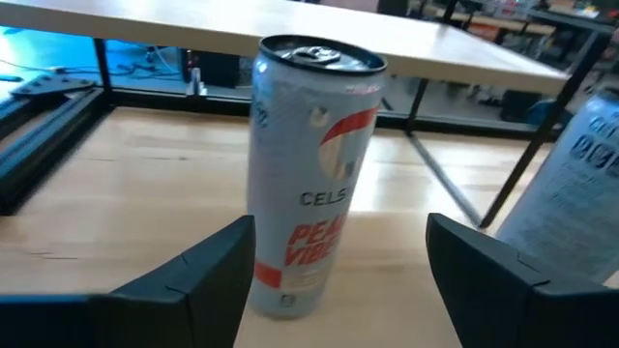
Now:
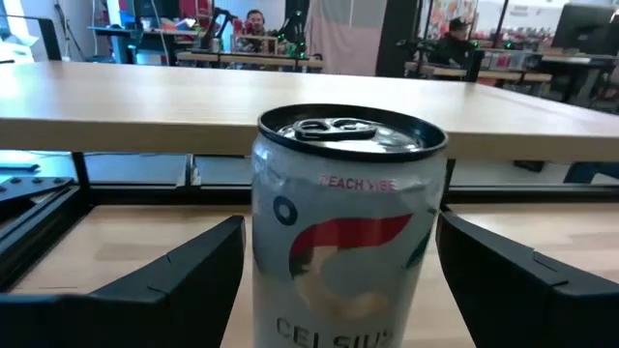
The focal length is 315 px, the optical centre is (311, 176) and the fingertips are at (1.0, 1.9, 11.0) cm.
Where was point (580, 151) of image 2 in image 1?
[488, 79]
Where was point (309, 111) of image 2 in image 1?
[296, 41]
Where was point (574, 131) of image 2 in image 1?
[486, 64]
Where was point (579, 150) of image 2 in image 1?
[487, 78]
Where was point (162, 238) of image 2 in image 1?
[175, 135]
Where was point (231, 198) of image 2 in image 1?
[228, 110]
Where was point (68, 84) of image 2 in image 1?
out of view
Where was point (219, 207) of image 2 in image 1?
[218, 116]
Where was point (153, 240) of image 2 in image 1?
[168, 135]
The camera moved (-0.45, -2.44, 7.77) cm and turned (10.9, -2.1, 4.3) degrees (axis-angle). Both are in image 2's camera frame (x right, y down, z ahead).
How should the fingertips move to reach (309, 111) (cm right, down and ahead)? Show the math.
Match in image 1: (296, 41)
Lens distortion: too large to triangulate
Estimated depth ≈ 11.6 cm
Right of the camera = (x − centre x) × depth / focal length = (309 − 311) × 11.6 / 315 = -0.1 cm
Down from the camera = (y − centre y) × depth / focal length = (111 − 176) × 11.6 / 315 = -2.4 cm
Offset = (right, down, depth) − fingertips = (-0.1, -2.4, 11.6) − (1.0, 1.9, 11.0) = (-1.1, -4.3, 0.6) cm
Would closing now pinch that exact spot? no
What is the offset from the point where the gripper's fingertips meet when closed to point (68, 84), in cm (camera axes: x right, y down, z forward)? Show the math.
Match in image 1: out of view, so can't triangulate
Estimated depth ≈ 16.9 cm
Right of the camera ≈ -13.3 cm
Down from the camera ≈ -5.0 cm
Offset = (right, down, depth) − fingertips = (-13.3, -5.0, 16.9) − (1.0, 1.9, 11.0) = (-14.3, -6.9, 5.9) cm
Would closing now pinch that exact spot? no
